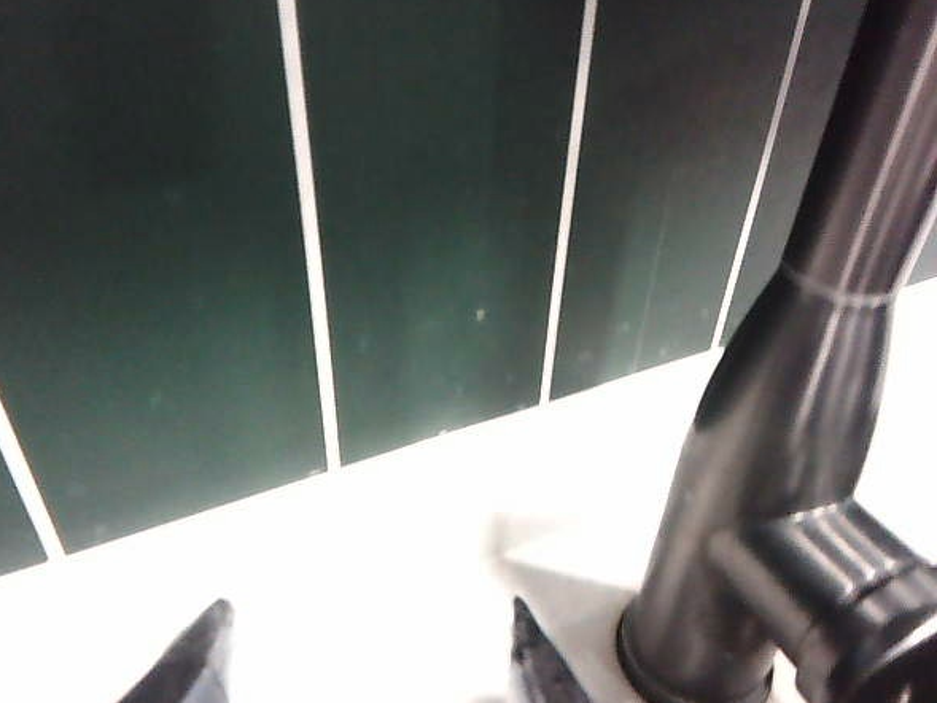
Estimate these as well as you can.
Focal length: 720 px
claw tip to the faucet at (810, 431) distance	11.7 cm
